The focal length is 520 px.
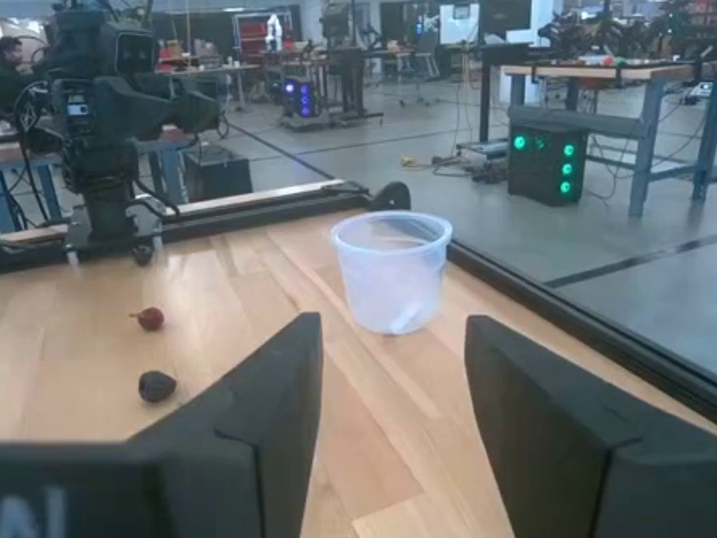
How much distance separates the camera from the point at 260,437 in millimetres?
62

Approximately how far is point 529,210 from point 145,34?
116.49 inches

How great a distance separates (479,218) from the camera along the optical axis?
3.141 metres

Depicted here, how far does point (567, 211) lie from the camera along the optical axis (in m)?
3.161

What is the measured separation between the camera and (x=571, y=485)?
6.9 cm

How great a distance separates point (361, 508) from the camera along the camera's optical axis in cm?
29.1

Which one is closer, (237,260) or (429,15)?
(237,260)

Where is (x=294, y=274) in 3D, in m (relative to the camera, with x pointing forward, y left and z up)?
(0.589, 0.073, -0.006)

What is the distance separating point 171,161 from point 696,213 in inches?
111.38

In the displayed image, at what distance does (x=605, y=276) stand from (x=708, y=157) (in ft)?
4.796

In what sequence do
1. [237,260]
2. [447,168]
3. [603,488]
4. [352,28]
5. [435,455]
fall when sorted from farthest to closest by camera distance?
[352,28], [447,168], [237,260], [435,455], [603,488]

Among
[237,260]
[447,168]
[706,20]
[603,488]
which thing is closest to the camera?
[603,488]

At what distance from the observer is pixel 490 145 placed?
3689mm

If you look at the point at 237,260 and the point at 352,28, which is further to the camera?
the point at 352,28

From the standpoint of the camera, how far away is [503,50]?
3.365 metres

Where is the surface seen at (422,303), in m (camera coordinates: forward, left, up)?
(0.451, -0.055, -0.029)

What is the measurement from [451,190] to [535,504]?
11.982 ft

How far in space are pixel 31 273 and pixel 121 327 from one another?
0.777ft

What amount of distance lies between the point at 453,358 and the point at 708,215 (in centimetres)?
319.9

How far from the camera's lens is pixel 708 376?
366 mm

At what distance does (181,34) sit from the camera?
14.895 ft

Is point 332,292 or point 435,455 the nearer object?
point 435,455

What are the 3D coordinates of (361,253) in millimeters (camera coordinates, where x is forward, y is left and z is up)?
(423, -2, 13)
